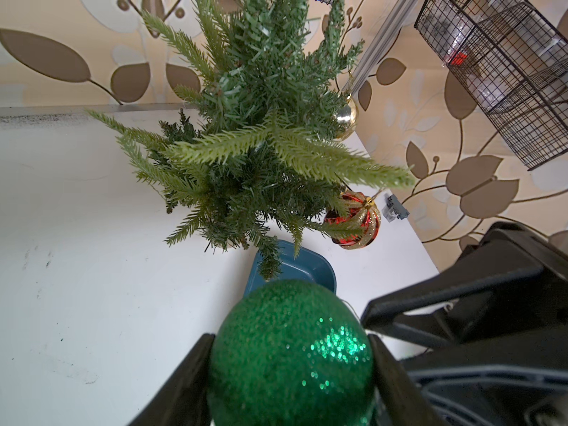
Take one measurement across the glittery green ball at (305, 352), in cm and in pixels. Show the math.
Actual span ≈ 5.1 cm
Edges: (211, 352), (372, 352)
Span in the image = 372 - 211 = 161 px
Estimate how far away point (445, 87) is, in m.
0.611
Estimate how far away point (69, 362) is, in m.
0.319
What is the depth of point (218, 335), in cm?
7.8
